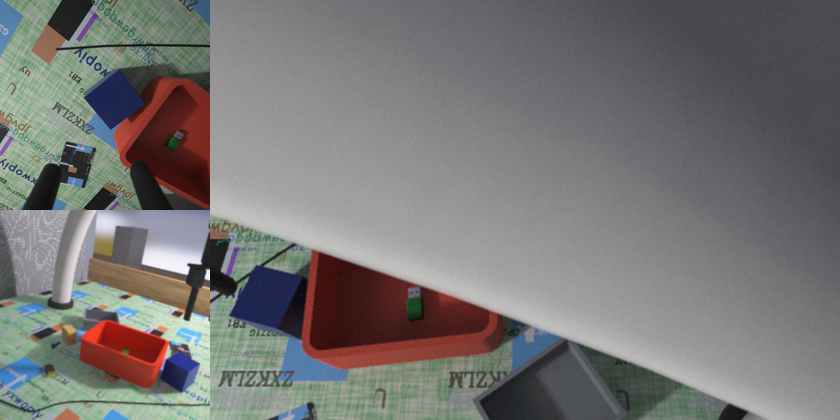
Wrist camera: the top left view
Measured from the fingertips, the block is 0.09 m away.
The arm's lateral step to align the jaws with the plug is 0.13 m right.
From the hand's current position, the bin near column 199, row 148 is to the right.
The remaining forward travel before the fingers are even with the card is 0.13 m.
